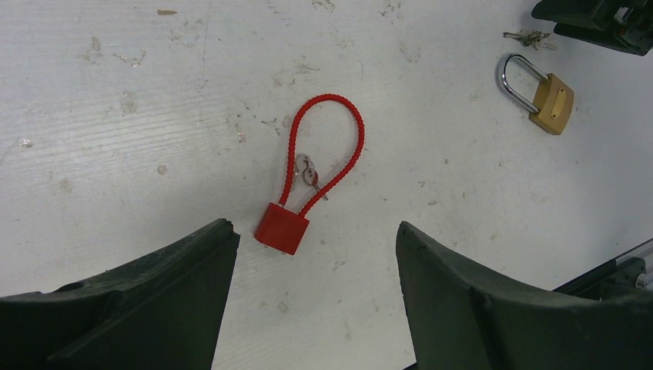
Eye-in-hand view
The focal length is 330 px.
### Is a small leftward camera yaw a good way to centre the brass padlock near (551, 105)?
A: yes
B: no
B

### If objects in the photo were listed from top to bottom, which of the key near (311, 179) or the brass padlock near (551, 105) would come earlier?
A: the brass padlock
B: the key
A

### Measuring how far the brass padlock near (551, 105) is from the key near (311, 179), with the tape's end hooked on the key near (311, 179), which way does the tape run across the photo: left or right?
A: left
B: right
B

